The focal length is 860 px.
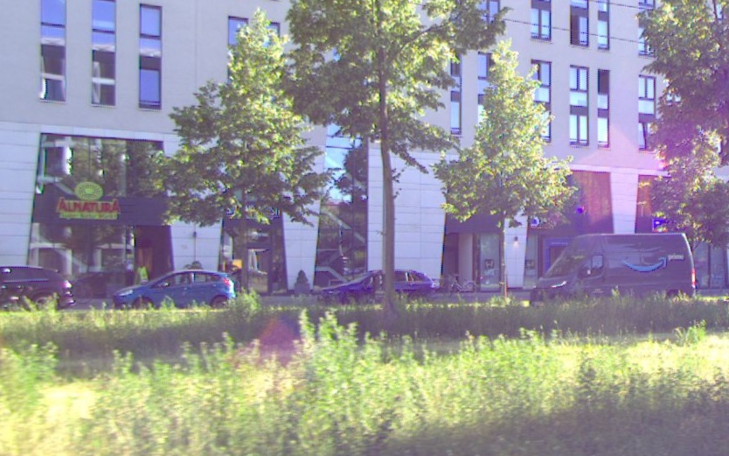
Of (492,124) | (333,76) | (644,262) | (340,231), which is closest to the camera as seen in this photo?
(333,76)

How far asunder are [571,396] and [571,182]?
1041 inches

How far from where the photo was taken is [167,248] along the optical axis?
153 ft

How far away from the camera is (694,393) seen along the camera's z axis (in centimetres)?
663

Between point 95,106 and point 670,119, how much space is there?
89.0 ft

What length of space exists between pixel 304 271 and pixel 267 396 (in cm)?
3598

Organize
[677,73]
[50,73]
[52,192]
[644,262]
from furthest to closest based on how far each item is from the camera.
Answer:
[50,73], [52,192], [644,262], [677,73]

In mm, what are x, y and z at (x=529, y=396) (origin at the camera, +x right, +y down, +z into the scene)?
(1225, 1194, 6260)

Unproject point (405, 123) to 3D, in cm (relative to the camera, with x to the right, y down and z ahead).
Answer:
(92, -218, 1889)

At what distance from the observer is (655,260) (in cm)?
2880

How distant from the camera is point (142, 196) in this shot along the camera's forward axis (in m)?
40.9

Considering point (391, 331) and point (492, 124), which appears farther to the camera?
point (492, 124)

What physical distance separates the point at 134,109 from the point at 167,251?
8.68m

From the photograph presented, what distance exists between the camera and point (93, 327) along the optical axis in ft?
46.3

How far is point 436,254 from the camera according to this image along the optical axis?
151 ft

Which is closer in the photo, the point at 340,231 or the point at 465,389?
the point at 465,389

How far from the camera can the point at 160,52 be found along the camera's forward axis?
41.2 metres

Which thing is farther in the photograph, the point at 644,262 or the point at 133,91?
the point at 133,91

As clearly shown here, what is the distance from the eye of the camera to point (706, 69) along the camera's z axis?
23.9 metres

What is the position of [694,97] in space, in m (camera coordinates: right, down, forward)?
(8.60, -3.30, 21.58)

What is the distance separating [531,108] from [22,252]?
22293 millimetres

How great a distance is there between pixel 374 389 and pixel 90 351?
7.92m

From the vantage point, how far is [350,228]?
147 feet
